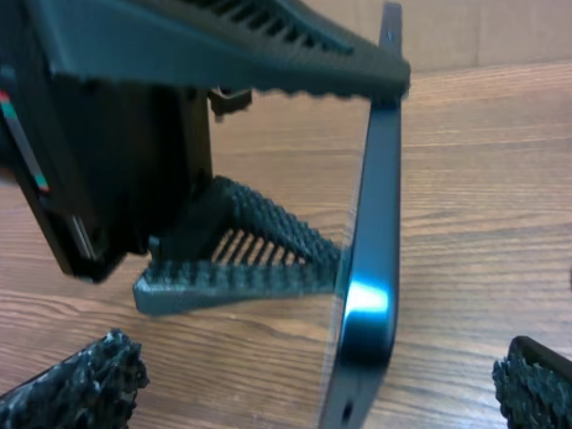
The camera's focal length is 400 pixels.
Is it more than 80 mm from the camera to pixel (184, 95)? Yes
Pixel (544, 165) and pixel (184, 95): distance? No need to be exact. 344 mm
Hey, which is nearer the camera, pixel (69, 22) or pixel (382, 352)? Pixel (382, 352)
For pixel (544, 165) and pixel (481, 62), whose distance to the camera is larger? Pixel (481, 62)
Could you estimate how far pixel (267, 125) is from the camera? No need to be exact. 526 mm
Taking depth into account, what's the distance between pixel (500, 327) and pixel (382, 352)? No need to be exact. 257 mm
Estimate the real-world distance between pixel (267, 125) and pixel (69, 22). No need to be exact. 451 mm
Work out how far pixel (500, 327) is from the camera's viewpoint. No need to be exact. 263 mm
